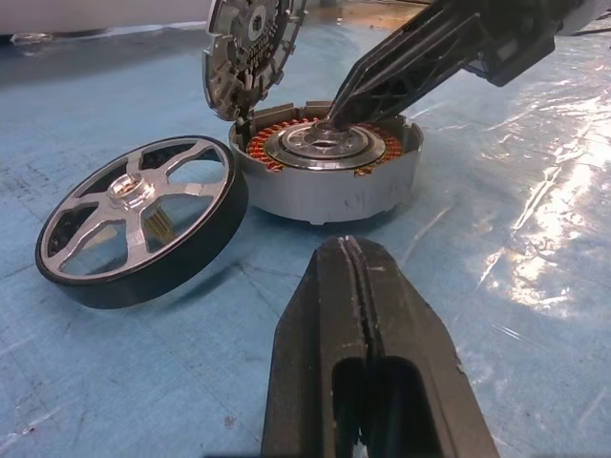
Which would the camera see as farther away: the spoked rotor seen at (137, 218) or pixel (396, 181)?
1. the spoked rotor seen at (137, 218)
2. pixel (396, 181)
2

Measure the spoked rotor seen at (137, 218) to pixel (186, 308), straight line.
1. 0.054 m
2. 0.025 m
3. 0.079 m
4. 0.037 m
4

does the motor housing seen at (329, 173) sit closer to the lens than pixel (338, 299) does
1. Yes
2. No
2

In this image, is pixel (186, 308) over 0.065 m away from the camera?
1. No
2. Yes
2

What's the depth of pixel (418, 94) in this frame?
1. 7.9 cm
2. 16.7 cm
2

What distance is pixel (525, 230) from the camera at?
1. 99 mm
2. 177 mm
2

